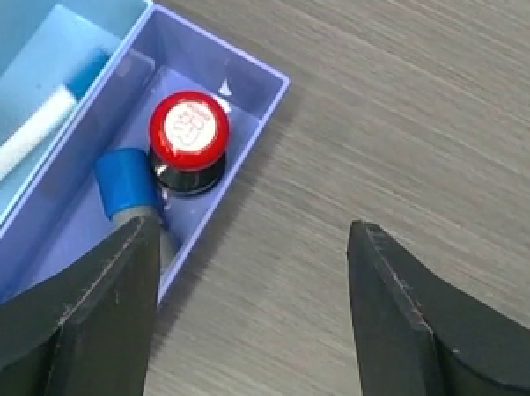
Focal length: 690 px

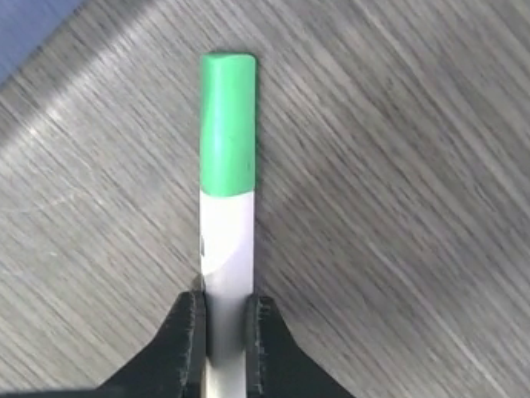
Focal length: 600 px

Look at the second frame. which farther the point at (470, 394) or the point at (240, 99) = point at (470, 394)
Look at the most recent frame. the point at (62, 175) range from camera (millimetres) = 145
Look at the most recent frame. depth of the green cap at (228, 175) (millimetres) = 135
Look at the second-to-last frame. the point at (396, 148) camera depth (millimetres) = 387
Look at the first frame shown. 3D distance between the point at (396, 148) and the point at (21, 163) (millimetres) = 205
